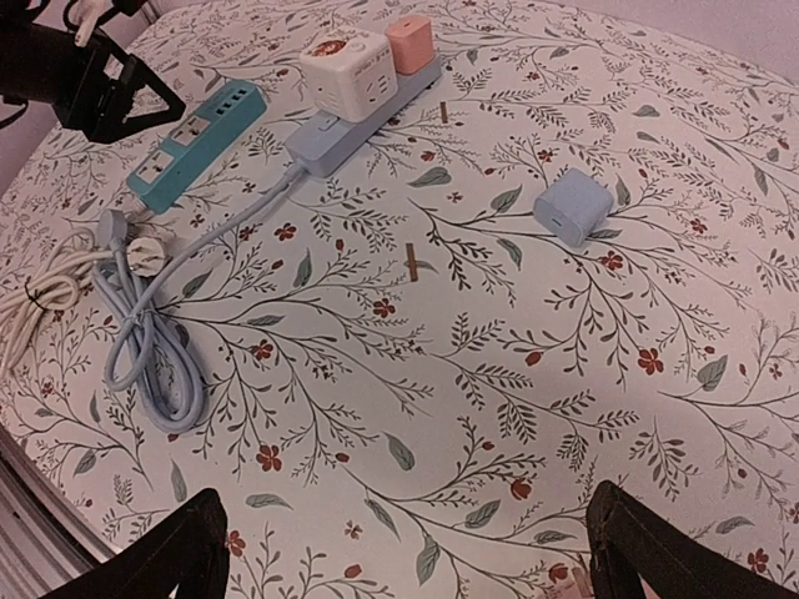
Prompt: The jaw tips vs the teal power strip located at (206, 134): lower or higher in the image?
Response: lower

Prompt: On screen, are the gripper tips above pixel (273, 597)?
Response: yes

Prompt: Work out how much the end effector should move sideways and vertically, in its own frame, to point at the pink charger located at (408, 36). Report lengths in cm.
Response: 0.7 cm right / 15.5 cm up

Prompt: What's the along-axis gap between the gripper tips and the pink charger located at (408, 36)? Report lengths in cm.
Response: 31.4 cm

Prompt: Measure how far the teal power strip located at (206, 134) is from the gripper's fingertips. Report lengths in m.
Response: 0.379 m

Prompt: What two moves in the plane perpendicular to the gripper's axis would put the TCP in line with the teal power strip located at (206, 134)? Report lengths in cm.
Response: 18.3 cm left / 7.9 cm up

